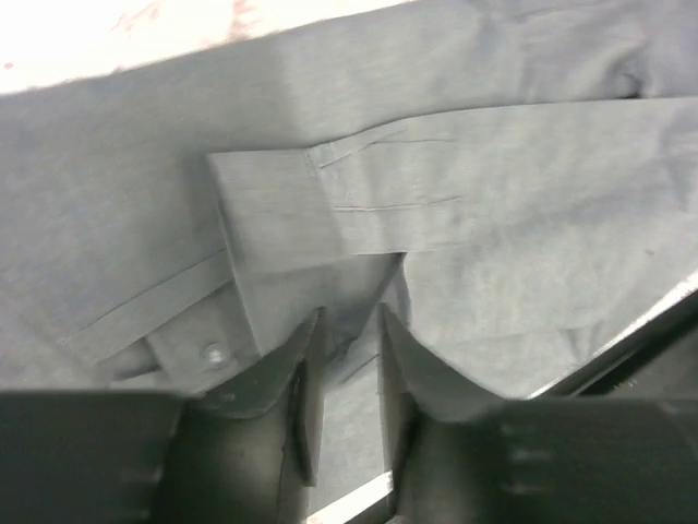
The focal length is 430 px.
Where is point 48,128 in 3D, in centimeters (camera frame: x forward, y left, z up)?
(17.2, 12.5, 5.5)

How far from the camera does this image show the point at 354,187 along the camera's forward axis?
226 mm

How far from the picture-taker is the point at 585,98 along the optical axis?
0.881 ft

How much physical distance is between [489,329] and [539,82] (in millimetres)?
153

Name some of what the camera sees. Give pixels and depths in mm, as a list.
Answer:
- sleeve cuff (273, 207): 210 mm

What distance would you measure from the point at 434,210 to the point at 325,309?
8.5 centimetres

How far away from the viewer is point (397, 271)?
0.800 feet

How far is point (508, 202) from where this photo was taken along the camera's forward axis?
26.5 cm

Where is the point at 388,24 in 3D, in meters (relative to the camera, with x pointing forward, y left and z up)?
(0.218, -0.017, 0.123)

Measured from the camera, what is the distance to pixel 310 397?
10.8cm

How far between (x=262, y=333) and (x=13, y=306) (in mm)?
103

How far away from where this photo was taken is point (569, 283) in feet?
0.96

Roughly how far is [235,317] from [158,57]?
12.2 cm

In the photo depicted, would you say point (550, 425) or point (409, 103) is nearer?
point (550, 425)

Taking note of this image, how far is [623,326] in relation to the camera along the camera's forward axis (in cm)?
33.2

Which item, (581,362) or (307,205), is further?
(581,362)

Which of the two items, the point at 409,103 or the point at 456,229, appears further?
the point at 456,229

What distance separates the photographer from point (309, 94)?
21.1 cm
